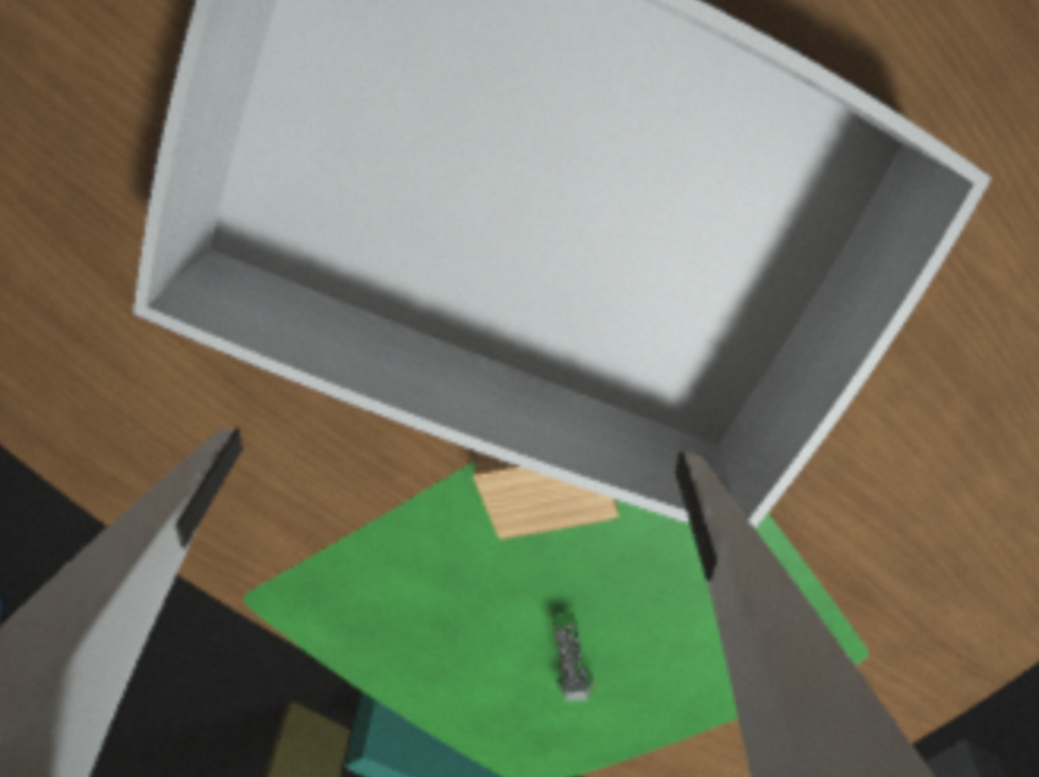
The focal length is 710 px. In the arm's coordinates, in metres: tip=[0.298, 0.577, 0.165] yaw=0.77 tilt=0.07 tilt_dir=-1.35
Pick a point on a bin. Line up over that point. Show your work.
Bin: at (528, 194)
Where the gripper would land: (517, 164)
Offset right in the image ≈ 0.006 m
Offset up in the image ≈ -0.014 m
Image right, in the arm's axes = (cos(yaw), sin(yaw)) = (cos(0.77), sin(0.77)) = (0.718, 0.696)
Image up, in the arm's axes = (-sin(yaw), cos(yaw)) = (-0.696, 0.718)
Move = offset right · image right + offset up · image up = 0.006 · (0.718, 0.696) + (-0.014) · (-0.696, 0.718) = (0.014, -0.006) m
Goal = tip + move = (0.298, 0.577) + (0.014, -0.006) = (0.312, 0.571) m
Length of the move = √(0.014² + (-0.006)²) = 0.015 m
Lined up to begin with (within 0.02 m)? 0.015 < 0.02, so yes
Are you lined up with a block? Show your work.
Block: at (535, 500)
Where the gripper would land: (517, 164)
Offset right in the image ≈ 0.019 m
Offset up in the image ≈ -0.166 m
Image right, in the arm's axes = (cos(yaw), sin(yaw)) = (cos(0.77), sin(0.77)) = (0.718, 0.696)
Image up, in the arm's axes = (-sin(yaw), cos(yaw)) = (-0.696, 0.718)
Move = offset right · image right + offset up · image up = 0.019 · (0.718, 0.696) + (-0.166) · (-0.696, 0.718) = (0.129, -0.106) m
Goal = tip + move = (0.298, 0.577) + (0.129, -0.106) = (0.427, 0.471) m
Length of the move = √(0.129² + (-0.106)²) = 0.167 m
Lined up (within 0.02 m)? 0.167 ≥ 0.02, so no
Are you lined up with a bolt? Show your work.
Bolt: at (573, 664)
Where the gripper would land: (517, 164)
Offset right in the image ≈ 0.055 m
Offset up in the image ≈ -0.338 m
Image right, in the arm's axes = (cos(yaw), sin(yaw)) = (cos(0.77), sin(0.77)) = (0.718, 0.696)
Image up, in the arm's axes = (-sin(yaw), cos(yaw)) = (-0.696, 0.718)
Move = offset right · image right + offset up · image up = 0.055 · (0.718, 0.696) + (-0.338) · (-0.696, 0.718) = (0.275, -0.204) m
Goal = tip + move = (0.298, 0.577) + (0.275, -0.204) = (0.573, 0.373) m
Length of the move = √(0.275² + (-0.204)²) = 0.342 m
Lined up (within 0.02 m)? 0.342 ≥ 0.02, so no
